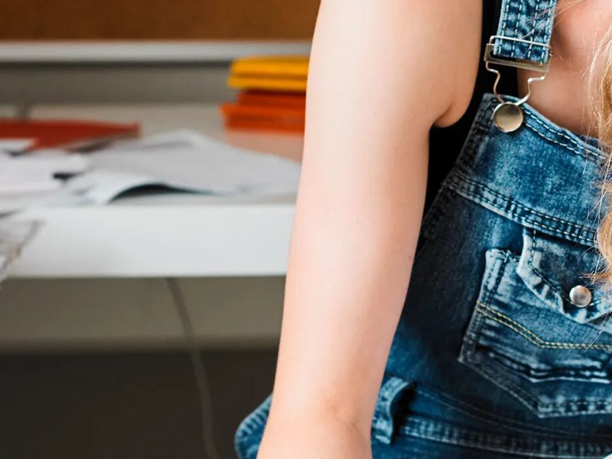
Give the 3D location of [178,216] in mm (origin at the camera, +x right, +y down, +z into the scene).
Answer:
(-85, -8, 1045)

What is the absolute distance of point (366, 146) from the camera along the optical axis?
76cm

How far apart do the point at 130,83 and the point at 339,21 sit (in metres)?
0.96

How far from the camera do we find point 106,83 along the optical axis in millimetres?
1702

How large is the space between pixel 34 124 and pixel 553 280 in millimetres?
698

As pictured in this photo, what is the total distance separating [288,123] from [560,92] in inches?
24.8

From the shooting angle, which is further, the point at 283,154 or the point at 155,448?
the point at 155,448

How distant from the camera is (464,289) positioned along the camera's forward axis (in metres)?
0.85

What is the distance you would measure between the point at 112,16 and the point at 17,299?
0.33 metres

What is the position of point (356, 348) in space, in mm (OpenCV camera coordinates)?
(26, 60, 763)

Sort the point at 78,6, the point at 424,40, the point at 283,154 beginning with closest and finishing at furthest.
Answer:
the point at 424,40
the point at 283,154
the point at 78,6

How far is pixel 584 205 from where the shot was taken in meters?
0.82

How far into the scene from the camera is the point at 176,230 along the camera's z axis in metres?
1.05

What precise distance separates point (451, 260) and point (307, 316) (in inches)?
4.8

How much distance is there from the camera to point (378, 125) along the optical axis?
2.49 feet

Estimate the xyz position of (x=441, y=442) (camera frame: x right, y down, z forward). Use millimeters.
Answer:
(80, 126, 879)

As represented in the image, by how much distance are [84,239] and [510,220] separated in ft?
1.11

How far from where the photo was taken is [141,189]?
1.10 meters

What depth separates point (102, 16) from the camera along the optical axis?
169 cm

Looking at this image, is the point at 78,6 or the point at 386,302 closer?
the point at 386,302

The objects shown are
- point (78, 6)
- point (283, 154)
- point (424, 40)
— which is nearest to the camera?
point (424, 40)

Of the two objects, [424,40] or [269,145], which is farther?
[269,145]

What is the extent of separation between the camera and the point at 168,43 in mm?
1694
